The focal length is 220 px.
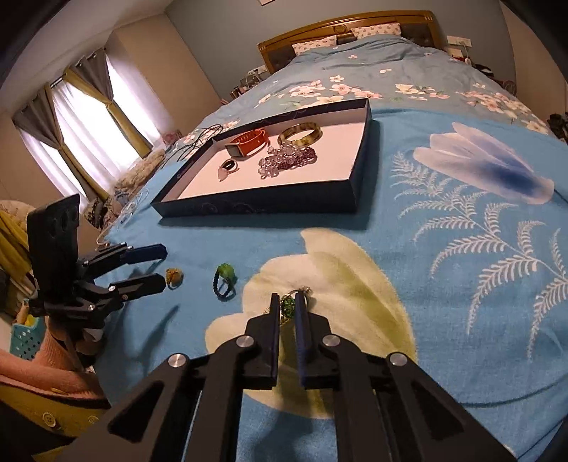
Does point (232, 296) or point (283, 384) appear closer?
point (283, 384)

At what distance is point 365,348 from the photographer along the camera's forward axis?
0.099 metres

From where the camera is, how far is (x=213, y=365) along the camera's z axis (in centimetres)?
6.3

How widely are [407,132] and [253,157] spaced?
208 mm

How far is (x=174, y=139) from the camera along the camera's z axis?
2.162 metres

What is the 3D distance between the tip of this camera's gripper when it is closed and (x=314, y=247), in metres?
0.048

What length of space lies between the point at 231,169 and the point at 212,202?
105 millimetres

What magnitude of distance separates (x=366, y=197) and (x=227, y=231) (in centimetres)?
13.3

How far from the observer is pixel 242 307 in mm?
148

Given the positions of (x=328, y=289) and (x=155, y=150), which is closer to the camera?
(x=328, y=289)

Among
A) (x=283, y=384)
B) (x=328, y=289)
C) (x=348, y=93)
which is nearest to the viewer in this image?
(x=283, y=384)

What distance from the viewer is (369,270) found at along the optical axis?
126mm

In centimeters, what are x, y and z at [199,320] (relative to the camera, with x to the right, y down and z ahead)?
(-6.8, 5.9, 15.7)

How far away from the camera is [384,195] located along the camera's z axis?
0.157m

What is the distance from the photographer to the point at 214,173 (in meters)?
0.316

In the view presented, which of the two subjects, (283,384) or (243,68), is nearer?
(283,384)

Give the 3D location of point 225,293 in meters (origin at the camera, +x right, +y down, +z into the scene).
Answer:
(-0.045, 0.035, 0.157)

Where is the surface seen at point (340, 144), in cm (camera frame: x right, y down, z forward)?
(6.3, -11.6, 22.6)

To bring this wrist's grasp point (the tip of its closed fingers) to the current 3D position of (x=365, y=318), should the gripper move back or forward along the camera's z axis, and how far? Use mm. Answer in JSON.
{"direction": "back", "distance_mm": 19}

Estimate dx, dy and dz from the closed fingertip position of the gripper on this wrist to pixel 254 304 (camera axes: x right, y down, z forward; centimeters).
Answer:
(-2.3, 0.3, 1.7)

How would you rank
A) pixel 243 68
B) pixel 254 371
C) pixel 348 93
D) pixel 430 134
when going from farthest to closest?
1. pixel 243 68
2. pixel 348 93
3. pixel 430 134
4. pixel 254 371

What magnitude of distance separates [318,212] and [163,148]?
2637mm

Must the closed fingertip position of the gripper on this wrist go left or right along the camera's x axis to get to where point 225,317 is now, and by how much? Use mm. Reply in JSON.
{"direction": "left", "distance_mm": 44}

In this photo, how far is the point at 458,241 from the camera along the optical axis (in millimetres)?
108

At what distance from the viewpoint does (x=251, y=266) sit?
16.9 cm

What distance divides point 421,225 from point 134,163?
2821 mm

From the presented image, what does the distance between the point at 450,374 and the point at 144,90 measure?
296.7cm
